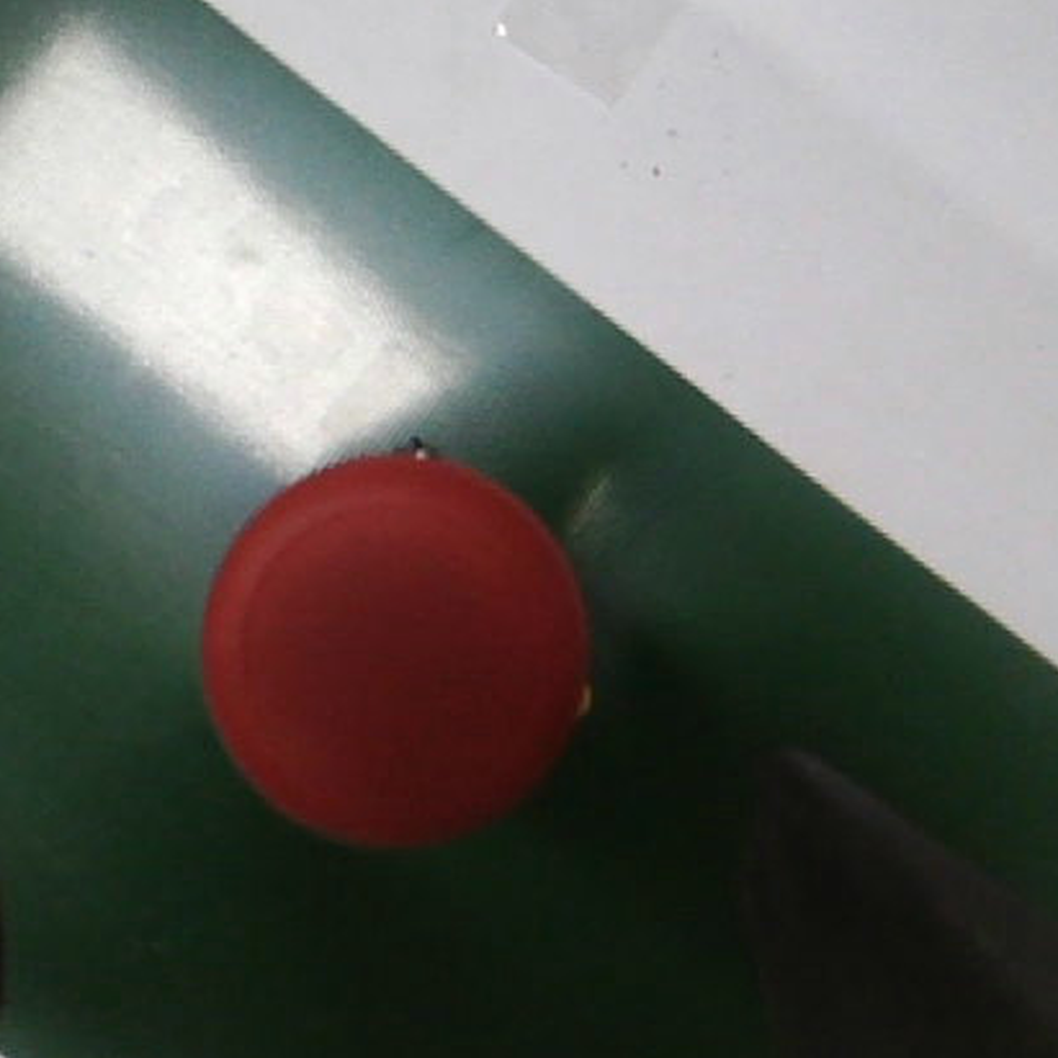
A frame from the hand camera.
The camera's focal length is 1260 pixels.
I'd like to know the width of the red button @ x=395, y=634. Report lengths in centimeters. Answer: 4.3 cm
